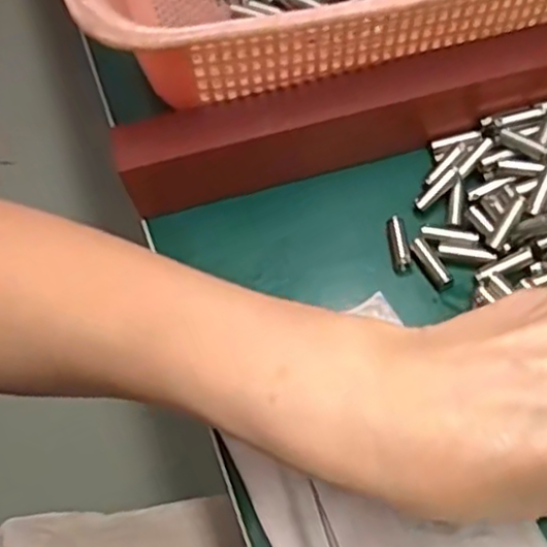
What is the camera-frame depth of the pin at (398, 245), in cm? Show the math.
Opposite edges: (393, 216), (403, 275)
True span parallel to the image plane ≈ 2.6 cm
Span in the image = √((403 − 393)² + (275 − 216)²) = 60 px
Focal length ≈ 720 px
Depth = focal length × true span ÷ span in the image = 720 × 2.6 ÷ 60 = 31.2 cm
